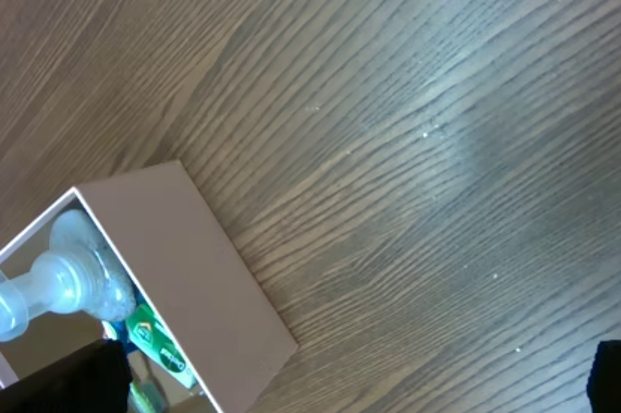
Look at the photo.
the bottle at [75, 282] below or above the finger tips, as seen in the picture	Above.
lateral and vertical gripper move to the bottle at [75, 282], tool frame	6.9 inches left / 4.2 inches down.
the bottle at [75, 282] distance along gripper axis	7.1 inches.
